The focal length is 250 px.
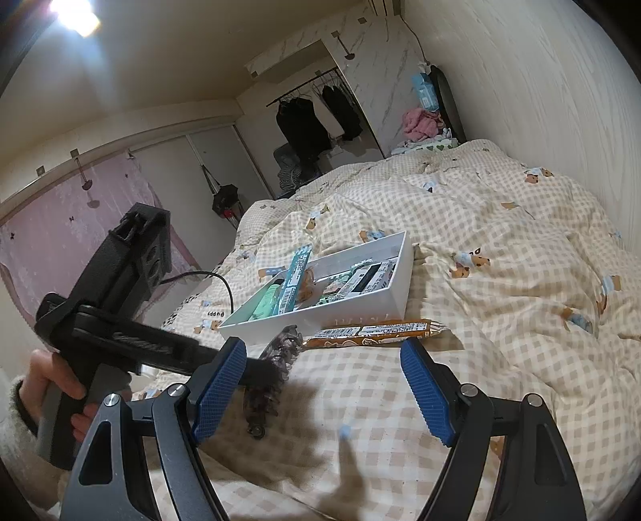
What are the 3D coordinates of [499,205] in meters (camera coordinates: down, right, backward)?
(-0.113, 0.288, -0.321)

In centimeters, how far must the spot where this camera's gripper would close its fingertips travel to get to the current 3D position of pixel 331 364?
6.9

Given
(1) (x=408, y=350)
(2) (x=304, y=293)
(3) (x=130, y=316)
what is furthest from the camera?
(2) (x=304, y=293)

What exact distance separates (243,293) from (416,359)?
20.54 inches

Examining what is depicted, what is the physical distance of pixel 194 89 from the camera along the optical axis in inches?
63.62

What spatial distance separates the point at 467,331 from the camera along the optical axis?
19.2 cm

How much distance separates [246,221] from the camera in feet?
3.633

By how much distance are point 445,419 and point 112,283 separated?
0.585ft

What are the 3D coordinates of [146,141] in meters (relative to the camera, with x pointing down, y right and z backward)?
(-1.134, -1.507, -1.488)

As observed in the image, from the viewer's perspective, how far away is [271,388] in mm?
180

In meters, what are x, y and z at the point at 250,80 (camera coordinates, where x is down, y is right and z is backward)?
(-2.179, -0.816, -2.073)

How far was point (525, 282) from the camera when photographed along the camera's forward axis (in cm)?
19.9

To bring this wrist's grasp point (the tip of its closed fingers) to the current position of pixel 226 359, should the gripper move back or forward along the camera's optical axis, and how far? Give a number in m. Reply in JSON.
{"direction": "back", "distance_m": 0.037}

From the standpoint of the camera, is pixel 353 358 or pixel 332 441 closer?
pixel 332 441

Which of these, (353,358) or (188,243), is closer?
(353,358)

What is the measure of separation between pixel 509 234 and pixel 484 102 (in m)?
0.917

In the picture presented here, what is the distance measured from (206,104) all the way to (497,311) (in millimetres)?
2904

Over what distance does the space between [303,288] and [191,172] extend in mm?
2214

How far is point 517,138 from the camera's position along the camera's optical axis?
56.4cm

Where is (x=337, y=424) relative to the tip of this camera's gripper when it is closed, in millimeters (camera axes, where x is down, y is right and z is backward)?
(54, 7, -2)

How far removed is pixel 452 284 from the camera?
273mm

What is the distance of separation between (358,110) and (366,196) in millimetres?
2022

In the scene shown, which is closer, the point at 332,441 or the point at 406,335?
the point at 332,441

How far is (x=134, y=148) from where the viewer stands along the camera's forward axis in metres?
1.391

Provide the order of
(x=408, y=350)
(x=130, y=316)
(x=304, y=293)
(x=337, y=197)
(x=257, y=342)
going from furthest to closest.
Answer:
1. (x=337, y=197)
2. (x=304, y=293)
3. (x=257, y=342)
4. (x=130, y=316)
5. (x=408, y=350)

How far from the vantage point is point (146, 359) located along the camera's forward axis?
97mm

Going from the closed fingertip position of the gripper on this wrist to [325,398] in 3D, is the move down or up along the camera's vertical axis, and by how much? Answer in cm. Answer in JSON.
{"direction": "down", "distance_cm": 4.7}
